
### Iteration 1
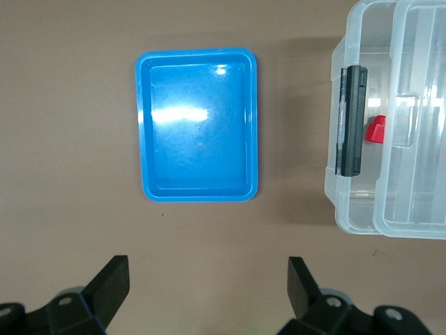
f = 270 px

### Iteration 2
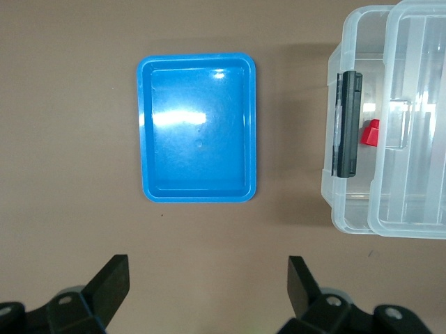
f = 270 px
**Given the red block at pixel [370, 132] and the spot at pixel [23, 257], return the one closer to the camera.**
the red block at pixel [370, 132]

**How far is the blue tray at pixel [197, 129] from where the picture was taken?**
63.5 centimeters

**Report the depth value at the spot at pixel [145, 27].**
61.1 centimeters

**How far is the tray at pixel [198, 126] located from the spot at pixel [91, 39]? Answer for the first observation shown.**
31.1 centimeters

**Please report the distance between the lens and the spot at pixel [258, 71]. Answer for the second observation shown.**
61.3 centimeters

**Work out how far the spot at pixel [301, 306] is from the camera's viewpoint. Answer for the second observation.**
12.3 centimeters

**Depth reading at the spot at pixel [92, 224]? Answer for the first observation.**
67.3 centimeters

